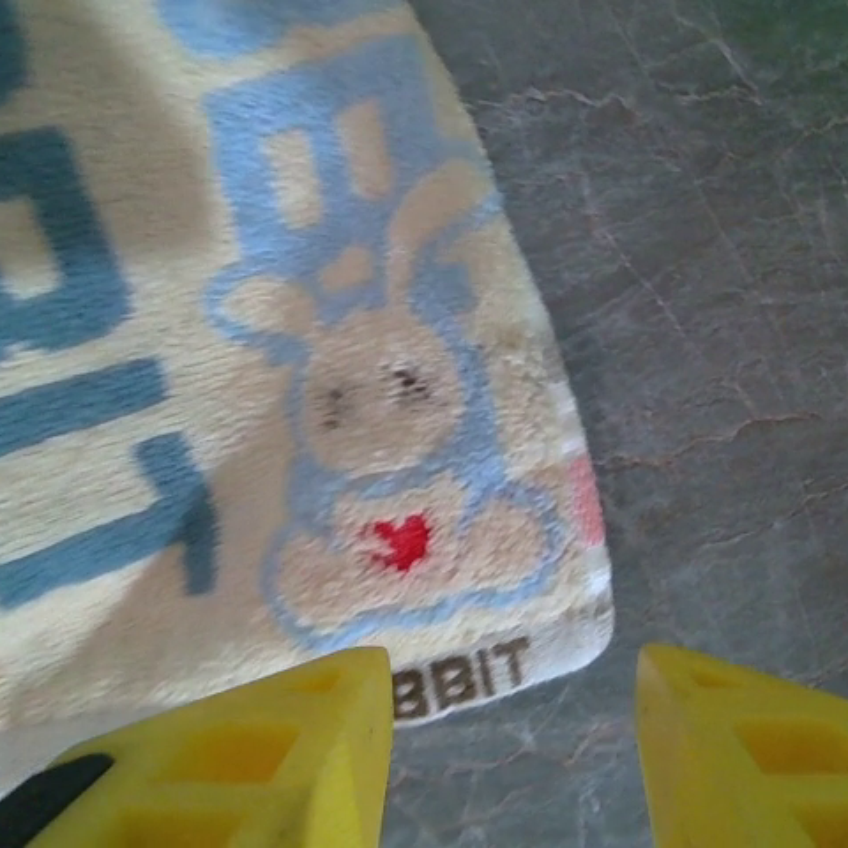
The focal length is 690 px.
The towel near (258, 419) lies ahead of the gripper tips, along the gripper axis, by 33 mm.
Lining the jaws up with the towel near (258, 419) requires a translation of 42 mm left and 23 mm up.
